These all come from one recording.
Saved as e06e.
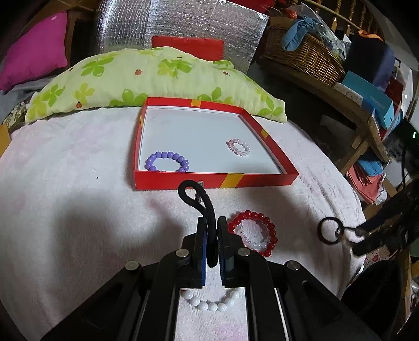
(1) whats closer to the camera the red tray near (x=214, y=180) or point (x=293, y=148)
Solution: The red tray near (x=214, y=180).
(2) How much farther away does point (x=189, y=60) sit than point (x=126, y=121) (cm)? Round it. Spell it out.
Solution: Fourteen centimetres.
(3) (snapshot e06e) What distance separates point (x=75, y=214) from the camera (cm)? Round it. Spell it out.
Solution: Fourteen centimetres.
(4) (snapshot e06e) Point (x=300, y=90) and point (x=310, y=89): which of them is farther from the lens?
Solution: Point (x=300, y=90).
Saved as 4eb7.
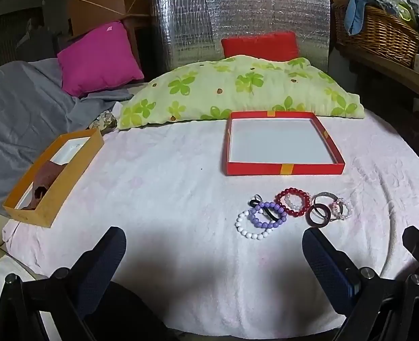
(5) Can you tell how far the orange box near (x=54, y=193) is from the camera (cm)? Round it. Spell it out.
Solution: Forty centimetres.
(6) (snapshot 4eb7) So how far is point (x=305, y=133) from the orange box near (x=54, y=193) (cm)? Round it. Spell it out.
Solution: Sixty-eight centimetres.
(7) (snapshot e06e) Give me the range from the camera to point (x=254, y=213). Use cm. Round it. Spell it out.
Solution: Nineteen centimetres.
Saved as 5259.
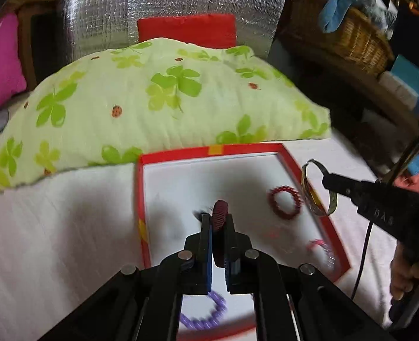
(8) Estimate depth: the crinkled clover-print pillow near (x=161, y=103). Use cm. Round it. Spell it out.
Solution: Twenty-seven centimetres.
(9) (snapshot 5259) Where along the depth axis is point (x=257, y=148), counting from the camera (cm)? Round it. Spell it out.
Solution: Thirty-three centimetres.
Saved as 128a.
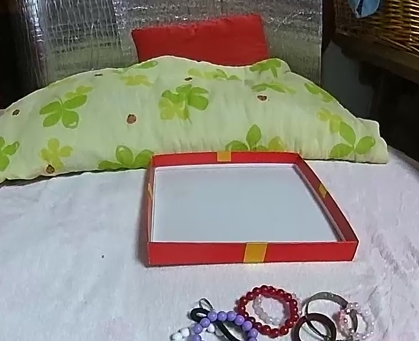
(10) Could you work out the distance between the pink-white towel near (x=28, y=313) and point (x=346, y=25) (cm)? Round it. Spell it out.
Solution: One hundred three centimetres.
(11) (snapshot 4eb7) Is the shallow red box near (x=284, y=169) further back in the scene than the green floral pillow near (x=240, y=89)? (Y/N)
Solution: N.
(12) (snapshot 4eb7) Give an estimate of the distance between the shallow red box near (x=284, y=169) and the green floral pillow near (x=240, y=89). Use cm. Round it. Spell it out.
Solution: Thirty-four centimetres.
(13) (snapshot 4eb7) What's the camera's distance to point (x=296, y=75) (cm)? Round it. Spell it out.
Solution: Sixty-three centimetres.
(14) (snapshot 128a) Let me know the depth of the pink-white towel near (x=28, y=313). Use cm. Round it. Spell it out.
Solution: Thirty-three centimetres.
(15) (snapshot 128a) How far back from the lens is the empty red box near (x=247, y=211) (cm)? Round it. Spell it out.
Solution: Fifty-two centimetres.
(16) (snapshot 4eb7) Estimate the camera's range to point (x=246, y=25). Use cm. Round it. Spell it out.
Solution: Ninety-three centimetres.
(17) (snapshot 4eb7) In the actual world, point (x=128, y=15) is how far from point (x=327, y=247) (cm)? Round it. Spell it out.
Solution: One hundred seventeen centimetres.
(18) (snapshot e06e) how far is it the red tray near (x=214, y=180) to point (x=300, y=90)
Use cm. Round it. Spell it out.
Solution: One hundred twelve centimetres.
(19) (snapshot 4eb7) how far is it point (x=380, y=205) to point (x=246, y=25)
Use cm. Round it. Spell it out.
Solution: One hundred eight centimetres.
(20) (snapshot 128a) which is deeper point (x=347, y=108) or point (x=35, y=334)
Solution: Point (x=347, y=108).
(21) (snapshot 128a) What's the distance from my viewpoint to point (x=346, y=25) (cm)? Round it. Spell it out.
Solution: Ninety-four centimetres.
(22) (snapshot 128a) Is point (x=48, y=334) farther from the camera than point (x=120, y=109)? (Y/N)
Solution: N.
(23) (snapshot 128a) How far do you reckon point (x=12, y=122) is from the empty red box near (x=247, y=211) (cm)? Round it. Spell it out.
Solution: Forty-nine centimetres.
